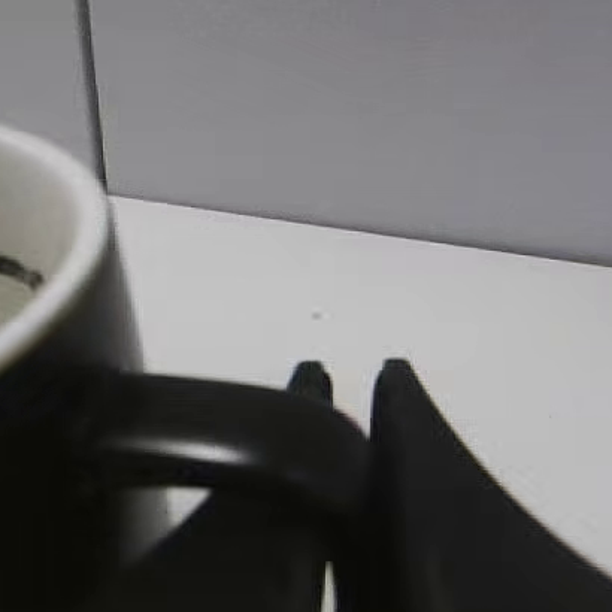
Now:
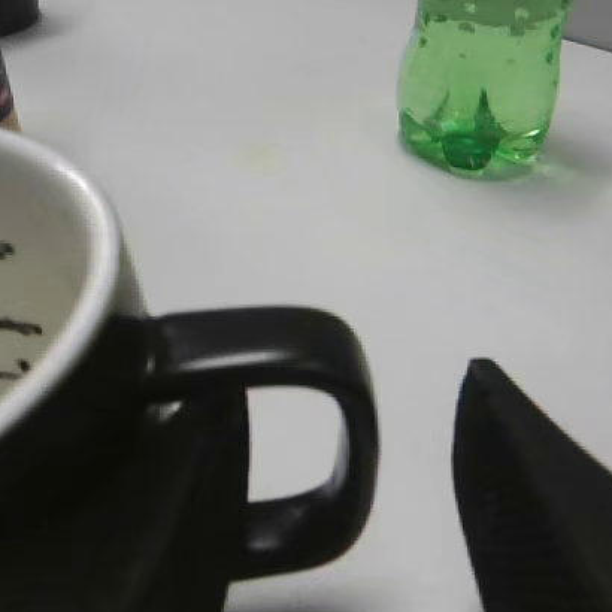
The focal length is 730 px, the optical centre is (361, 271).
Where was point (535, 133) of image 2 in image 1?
out of view
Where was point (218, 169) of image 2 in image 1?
out of view
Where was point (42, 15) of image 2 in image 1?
out of view
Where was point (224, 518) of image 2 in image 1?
on the gripper
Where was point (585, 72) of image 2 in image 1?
out of view
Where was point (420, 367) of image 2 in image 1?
out of view
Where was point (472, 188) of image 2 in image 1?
out of view
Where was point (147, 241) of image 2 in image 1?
out of view
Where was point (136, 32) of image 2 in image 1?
out of view
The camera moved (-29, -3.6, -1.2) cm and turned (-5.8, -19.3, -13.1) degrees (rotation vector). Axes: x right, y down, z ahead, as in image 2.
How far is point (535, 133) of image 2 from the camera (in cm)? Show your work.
Match in image 1: out of view, so can't triangulate
Estimated depth ≈ 27.0 cm
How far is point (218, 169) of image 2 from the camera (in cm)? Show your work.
Match in image 1: out of view, so can't triangulate
Estimated depth ≈ 26.8 cm
